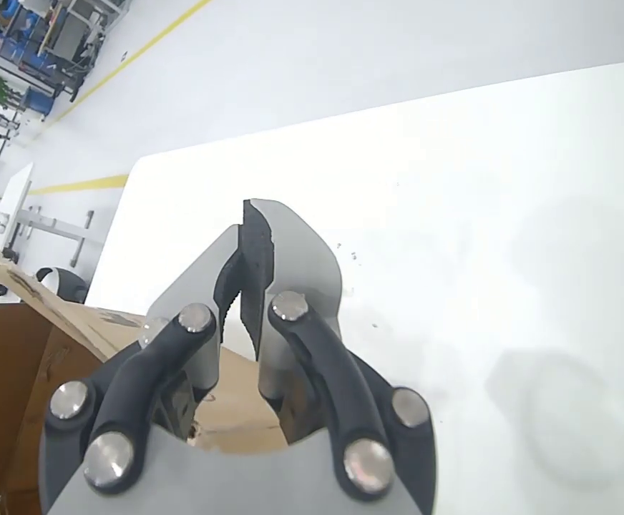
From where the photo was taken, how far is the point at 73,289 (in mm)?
1927

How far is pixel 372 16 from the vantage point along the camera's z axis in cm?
123.0

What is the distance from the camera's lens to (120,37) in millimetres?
3538

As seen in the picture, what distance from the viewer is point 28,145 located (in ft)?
16.41

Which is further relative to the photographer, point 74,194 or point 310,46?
point 74,194

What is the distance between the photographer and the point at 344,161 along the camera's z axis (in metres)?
0.36

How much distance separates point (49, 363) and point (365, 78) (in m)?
1.22

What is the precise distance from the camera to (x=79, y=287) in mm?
1978

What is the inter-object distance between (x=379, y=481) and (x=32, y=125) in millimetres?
7359

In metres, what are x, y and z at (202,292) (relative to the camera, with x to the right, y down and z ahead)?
(-0.031, 0.010, 0.093)

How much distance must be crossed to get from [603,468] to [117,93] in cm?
384.4

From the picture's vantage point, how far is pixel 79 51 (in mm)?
4144

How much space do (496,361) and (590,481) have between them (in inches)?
2.92

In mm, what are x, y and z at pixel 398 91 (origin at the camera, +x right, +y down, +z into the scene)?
(266, -518, 1089)

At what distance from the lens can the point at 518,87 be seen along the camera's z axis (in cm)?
27.0

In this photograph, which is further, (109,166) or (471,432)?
(109,166)

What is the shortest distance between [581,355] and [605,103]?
16.0 cm

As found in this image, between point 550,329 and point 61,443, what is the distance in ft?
0.84

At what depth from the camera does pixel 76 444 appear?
5.8cm

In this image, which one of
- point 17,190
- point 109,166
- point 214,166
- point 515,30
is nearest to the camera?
point 214,166

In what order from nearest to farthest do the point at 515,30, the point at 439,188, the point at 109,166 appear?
the point at 439,188
the point at 515,30
the point at 109,166

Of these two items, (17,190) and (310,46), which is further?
(17,190)

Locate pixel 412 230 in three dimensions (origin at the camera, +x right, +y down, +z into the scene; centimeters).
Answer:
(7.9, -2.1, 29.8)
